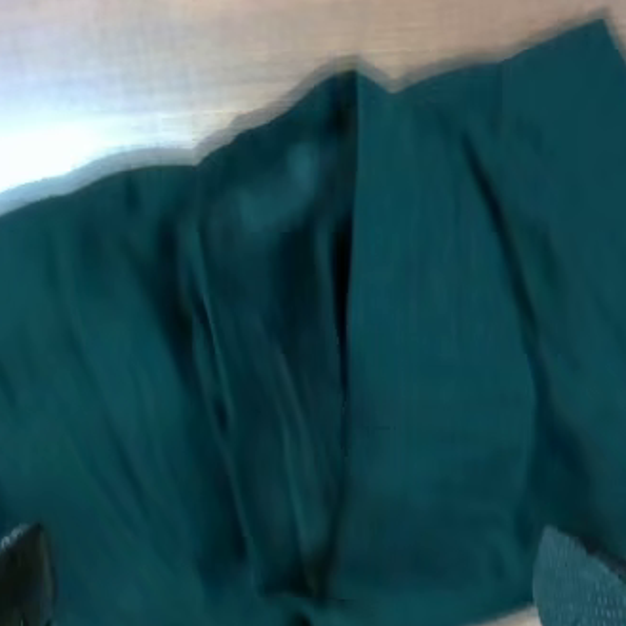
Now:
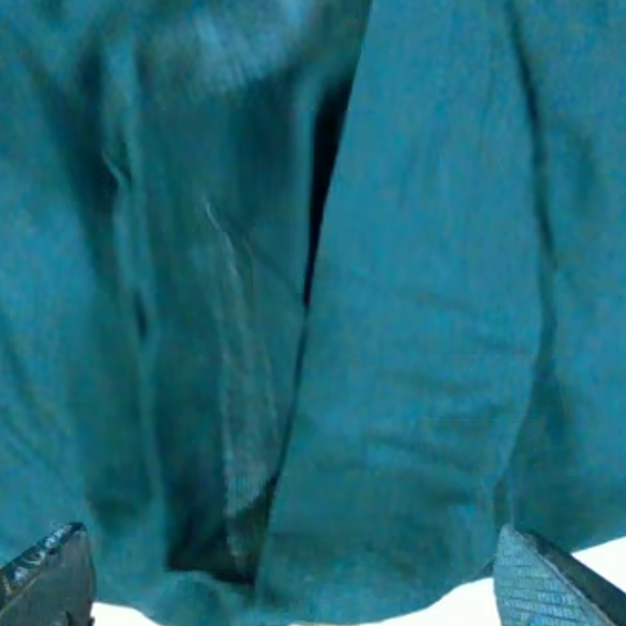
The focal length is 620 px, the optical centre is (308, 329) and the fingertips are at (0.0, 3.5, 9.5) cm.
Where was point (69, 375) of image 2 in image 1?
[174, 474]
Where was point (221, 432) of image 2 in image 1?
[291, 496]
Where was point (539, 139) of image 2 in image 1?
[506, 237]
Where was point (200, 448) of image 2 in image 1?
[277, 512]
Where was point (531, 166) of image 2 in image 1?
[503, 258]
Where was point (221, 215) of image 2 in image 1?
[272, 331]
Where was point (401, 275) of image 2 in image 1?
[414, 356]
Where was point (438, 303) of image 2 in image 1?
[446, 374]
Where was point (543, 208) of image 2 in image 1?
[520, 288]
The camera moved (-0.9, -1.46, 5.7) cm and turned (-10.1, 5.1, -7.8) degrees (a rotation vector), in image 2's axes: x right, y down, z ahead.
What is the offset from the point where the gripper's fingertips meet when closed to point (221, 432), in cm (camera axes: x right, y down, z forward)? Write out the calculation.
Match in image 1: (291, 496)
Lens distortion: small
Without the rotation = (291, 496) rotated by (10.1, -5.1, 7.8) degrees = (222, 377)
Disparity in y = 377 - 432 = -55 px
Pixels from centre = 377 - 329 = 48 px
Depth = (focal length · move down - pixels from centre · move ahead) / disparity = (620 · (-1.46) - 48 · 5.7) / (-55) = (-905.2 - 273.6) / (-55) = -1178.8 / (-55) = 21.4 cm
Right of the camera = (x - centre x) · depth / focal length = (221 - 308) · 21.4 / 620 = -3.0 cm
Down from the camera = (y - centre y) · depth / focal length = (432 - 329) · 21.4 / 620 = 3.6 cm
Offset = (right, down, depth) - fingertips = (-3.0, 3.6, 21.4) - (0.0, 3.5, 9.5) = (-3.0, 0.1, 11.9) cm
Is that point where the fingertips would close? no
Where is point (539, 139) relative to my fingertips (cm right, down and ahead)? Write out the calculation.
Match in image 1: (506, 237)
Lens distortion: small
Without the rotation = (506, 237) rotated by (10.1, -5.1, 7.8) degrees = (471, 150)
Disparity in x = 471 - 539 = -68 px
Pixels from centre = 471 - 308 = 163 px
Depth = (focal length · move right - pixels from centre · move ahead) / disparity = (620 · (-0.9) - 163 · 5.7) / (-68) = (-558 - 929.1) / (-68) = -1487.1 / (-68) = 21.9 cm
Right of the camera = (x - centre x) · depth / focal length = (539 - 308) · 21.9 / 620 = 8.2 cm
Down from the camera = (y - centre y) · depth / focal length = (139 - 329) · 21.9 / 620 = -6.7 cm
Offset = (right, down, depth) - fingertips = (8.2, -6.7, 21.9) - (0.0, 3.5, 9.5) = (8.2, -10.2, 12.4) cm
Is that point where the fingertips would close? no
